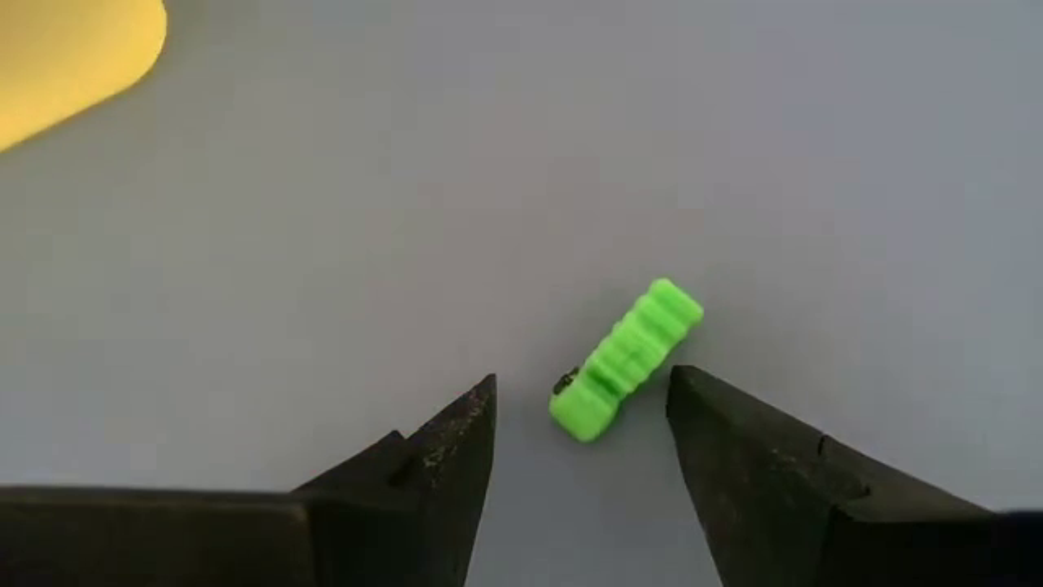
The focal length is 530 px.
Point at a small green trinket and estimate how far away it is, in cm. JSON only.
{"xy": [628, 359], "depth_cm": 10.3}
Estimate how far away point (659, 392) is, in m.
0.111
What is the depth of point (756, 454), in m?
0.072
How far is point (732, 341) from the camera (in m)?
0.112
